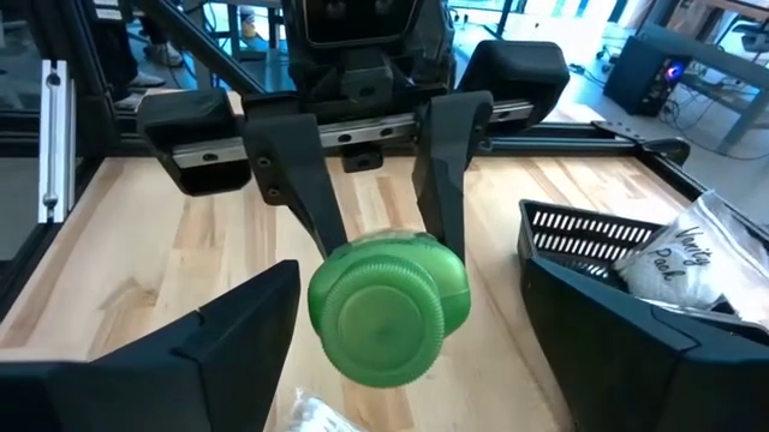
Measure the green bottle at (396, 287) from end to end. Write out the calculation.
Real size ≈ 3.5 cm
Opposite edges: (336, 367), (434, 239)
Apparent size = √((434 − 336)² + (367 − 239)²) = 161 px
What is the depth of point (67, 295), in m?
0.293
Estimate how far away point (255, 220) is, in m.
0.386
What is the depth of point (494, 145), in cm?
54.0
